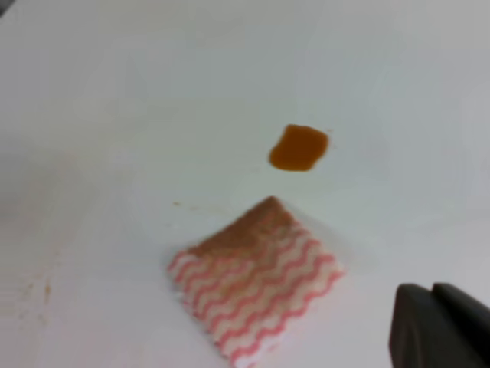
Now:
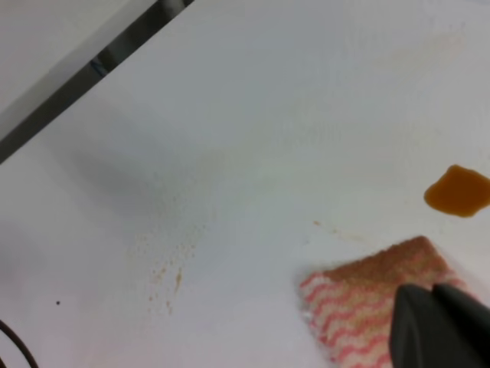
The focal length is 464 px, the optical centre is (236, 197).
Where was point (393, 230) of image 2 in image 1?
[245, 196]
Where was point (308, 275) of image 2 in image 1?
[174, 257]
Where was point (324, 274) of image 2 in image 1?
[188, 252]
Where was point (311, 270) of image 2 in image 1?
[175, 251]
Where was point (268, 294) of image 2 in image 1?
[139, 283]
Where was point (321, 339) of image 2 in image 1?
[194, 314]
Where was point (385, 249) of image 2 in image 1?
[241, 215]
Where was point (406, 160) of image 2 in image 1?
[249, 127]
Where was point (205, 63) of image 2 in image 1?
[40, 61]
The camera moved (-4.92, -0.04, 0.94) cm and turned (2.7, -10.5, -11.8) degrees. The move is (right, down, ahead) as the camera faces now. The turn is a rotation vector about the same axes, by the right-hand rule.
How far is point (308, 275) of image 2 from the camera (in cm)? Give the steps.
In image 1: (174, 257)
Lens distortion: small
Corrected for the turn = (174, 257) rotated by (-2.7, 10.5, 11.8) degrees = (246, 273)
Parallax in x = 246 - 308 = -62 px
Pixels from centre = 246 - 236 = 10 px
Depth = (focal length * move right - pixels from centre * move ahead) / parallax = (464 * (-4.92) - 10 * 0.94) / (-62) = (-2282.88 - 9.4) / (-62) = -2292.28 / (-62) = 37.0 cm
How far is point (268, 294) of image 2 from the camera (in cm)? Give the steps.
In image 1: (139, 283)
Lens distortion: small
Corrected for the turn = (139, 283) rotated by (-2.7, 10.5, 11.8) degrees = (207, 291)
Parallax in x = 207 - 268 = -61 px
Pixels from centre = 207 - 236 = -29 px
Depth = (focal length * move right - pixels from centre * move ahead) / parallax = (464 * (-4.92) - (-29) * 0.94) / (-61) = (-2282.88 - (-27.26)) / (-61) = -2255.62 / (-61) = 37.0 cm
